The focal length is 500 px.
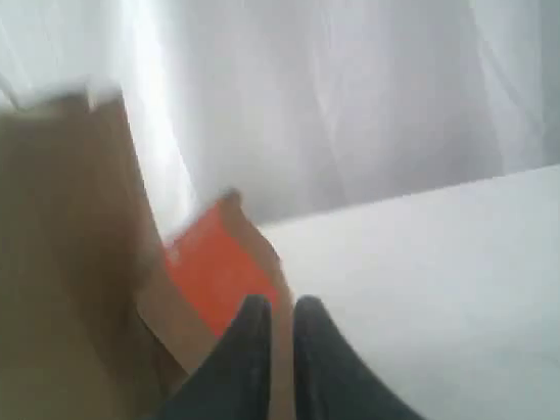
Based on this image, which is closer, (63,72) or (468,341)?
(468,341)

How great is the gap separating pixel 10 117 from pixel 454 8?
622 mm

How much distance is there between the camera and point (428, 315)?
480 millimetres

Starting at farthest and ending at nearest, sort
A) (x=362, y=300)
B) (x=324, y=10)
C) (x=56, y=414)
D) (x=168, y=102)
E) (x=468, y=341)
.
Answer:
(x=168, y=102), (x=324, y=10), (x=362, y=300), (x=468, y=341), (x=56, y=414)

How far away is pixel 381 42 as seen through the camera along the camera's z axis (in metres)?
0.736

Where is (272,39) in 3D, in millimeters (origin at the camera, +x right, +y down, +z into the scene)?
(-11, -254, 746)

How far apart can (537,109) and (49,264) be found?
72.0 cm

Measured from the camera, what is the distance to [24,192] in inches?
10.83

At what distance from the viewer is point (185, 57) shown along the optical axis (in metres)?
0.770

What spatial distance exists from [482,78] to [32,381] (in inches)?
27.26

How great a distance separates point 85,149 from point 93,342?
0.385ft

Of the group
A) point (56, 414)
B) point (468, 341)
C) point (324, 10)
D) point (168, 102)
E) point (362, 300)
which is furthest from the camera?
point (168, 102)

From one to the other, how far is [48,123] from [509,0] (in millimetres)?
650

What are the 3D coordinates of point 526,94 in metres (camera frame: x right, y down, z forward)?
(0.365, -0.171, 0.749)

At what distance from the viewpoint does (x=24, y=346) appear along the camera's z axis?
304mm

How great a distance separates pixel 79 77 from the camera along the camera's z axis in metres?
0.811

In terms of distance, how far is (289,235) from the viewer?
74.8 centimetres

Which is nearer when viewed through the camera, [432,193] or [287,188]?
[432,193]

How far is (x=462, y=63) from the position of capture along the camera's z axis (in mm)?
739

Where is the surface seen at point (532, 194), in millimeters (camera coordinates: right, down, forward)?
(319, -20, 640)

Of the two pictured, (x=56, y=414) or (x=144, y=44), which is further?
(x=144, y=44)

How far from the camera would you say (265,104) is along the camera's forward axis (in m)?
0.789

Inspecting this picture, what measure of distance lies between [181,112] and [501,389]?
0.610 m
